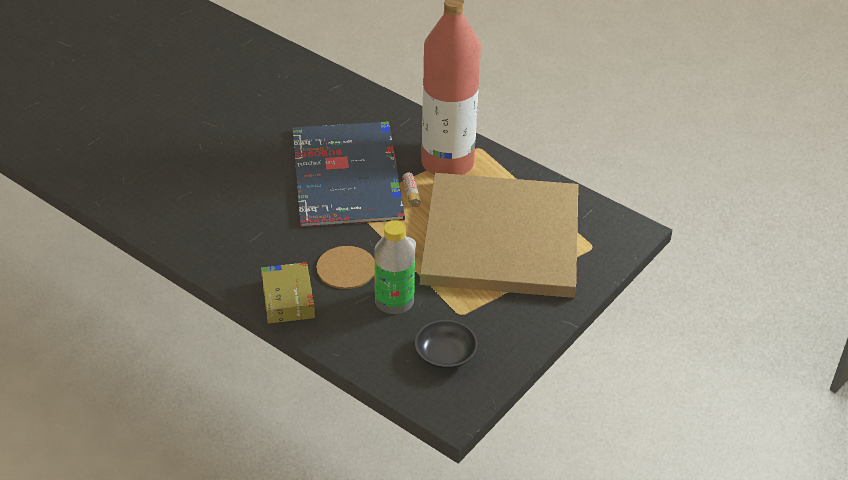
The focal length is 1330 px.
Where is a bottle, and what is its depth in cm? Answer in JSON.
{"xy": [394, 270], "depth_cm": 188.8}
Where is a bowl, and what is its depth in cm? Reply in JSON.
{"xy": [446, 343], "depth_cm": 190.4}
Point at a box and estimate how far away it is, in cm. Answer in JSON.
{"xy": [287, 292], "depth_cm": 193.6}
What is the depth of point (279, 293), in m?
1.934
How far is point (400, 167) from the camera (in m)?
2.192
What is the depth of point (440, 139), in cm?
212.2
